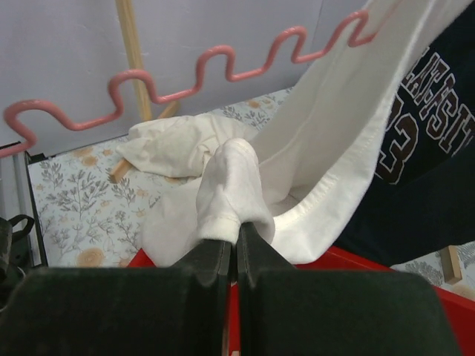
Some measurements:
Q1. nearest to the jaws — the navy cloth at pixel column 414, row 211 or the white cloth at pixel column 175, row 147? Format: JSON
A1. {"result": "navy cloth"}

